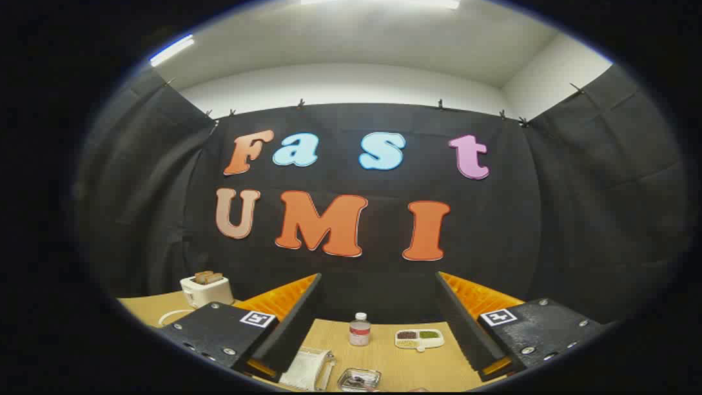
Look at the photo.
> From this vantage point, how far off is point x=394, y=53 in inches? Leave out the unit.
45.8
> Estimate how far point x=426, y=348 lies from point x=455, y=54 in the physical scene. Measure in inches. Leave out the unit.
76.9
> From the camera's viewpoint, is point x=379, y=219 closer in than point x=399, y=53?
yes
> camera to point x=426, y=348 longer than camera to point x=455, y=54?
no
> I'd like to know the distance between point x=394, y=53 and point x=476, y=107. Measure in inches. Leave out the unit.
29.2
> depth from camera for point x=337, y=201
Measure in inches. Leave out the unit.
31.8
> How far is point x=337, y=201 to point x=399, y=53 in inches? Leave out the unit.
52.1
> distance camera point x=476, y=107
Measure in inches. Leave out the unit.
43.3
